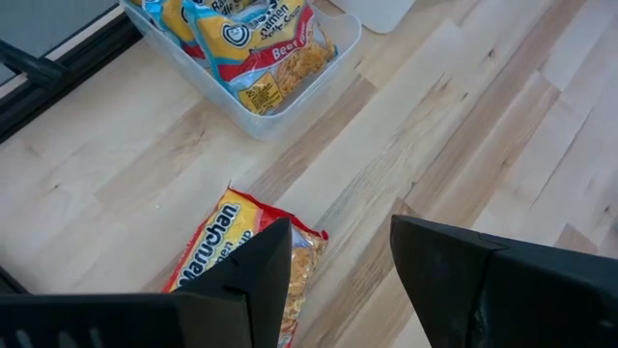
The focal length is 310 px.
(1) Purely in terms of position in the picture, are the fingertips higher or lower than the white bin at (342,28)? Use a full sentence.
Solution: In the picture, the fingertips appear lower than the white bin at (342,28).
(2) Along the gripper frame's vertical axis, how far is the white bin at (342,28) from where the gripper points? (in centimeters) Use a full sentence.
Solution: In the tool frame, the vertical correction needed to align with the white bin at (342,28) is 9.6 cm up.
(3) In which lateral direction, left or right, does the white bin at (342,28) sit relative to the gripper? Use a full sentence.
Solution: With the gripper as reference, the white bin at (342,28) sits to the right.
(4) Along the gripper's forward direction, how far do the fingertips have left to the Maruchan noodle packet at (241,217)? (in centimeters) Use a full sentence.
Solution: Measured along the approach axis, the fingertips are short of the Maruchan noodle packet at (241,217) by 15.6 cm.
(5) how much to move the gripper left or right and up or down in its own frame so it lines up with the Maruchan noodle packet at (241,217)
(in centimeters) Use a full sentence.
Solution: Aligning the claw with the Maruchan noodle packet at (241,217) in the end effector's frame takes 7.3 cm to the left and 7.4 cm down.
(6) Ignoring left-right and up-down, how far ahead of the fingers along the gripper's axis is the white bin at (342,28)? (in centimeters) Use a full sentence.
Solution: The white bin at (342,28) lies ahead of the gripper tips, along the gripper axis, by 31.7 cm.
